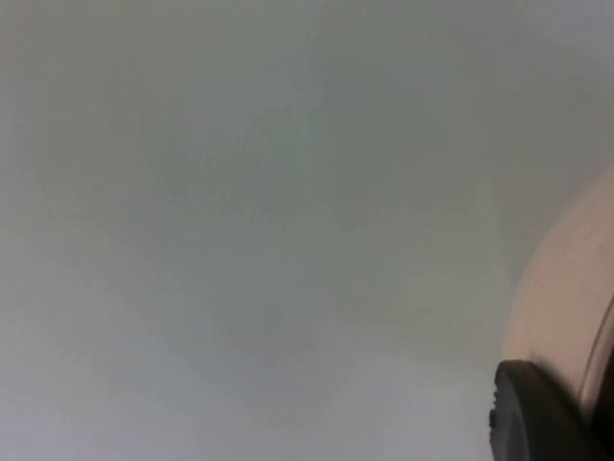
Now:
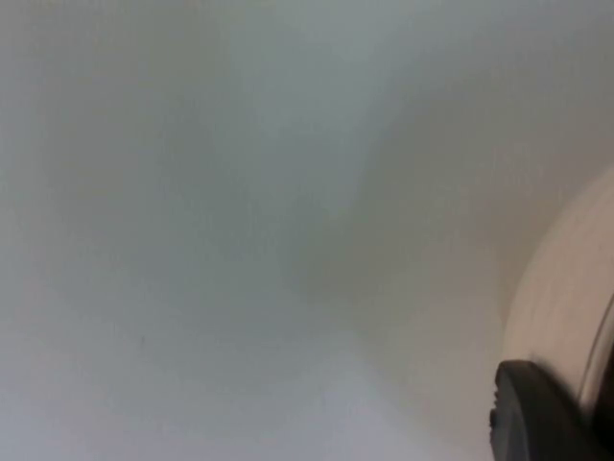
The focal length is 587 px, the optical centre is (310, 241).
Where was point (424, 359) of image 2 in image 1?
[286, 224]
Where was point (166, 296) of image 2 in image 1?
[63, 175]
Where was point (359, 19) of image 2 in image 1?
out of view
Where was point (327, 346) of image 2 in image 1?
[204, 214]
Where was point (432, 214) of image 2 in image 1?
[286, 102]
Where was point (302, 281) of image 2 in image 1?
[179, 161]
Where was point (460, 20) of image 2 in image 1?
out of view
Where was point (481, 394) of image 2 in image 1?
[335, 251]
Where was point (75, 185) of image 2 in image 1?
out of view
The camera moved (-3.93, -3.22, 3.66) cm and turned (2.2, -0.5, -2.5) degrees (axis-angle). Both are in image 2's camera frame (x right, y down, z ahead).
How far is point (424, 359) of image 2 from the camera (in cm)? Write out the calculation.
Match in image 1: (286, 224)
Lens distortion: small
Corrected for the turn = (286, 224) rotated by (-2.2, 0.5, 2.5) degrees = (291, 246)
Disparity in x = 291 - 424 = -133 px
Pixels from centre = 291 - 310 = -19 px
Depth = (focal length * move right - pixels from centre * move ahead) / disparity = (587 * (-3.93) - (-19) * 3.66) / (-133) = (-2306.91 - (-69.54)) / (-133) = -2237.37 / (-133) = 16.8 cm
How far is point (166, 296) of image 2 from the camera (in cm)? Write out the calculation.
Match in image 1: (63, 175)
Lens distortion: small
Corrected for the turn = (63, 175) rotated by (-2.2, 0.5, 2.5) degrees = (73, 187)
Disparity in y = 187 - 296 = -109 px
Pixels from centre = 187 - 241 = -54 px
Depth = (focal length * move down - pixels from centre * move ahead) / disparity = (587 * (-3.22) - (-54) * 3.66) / (-109) = (-1890.14 - (-197.64)) / (-109) = -1692.5 / (-109) = 15.5 cm
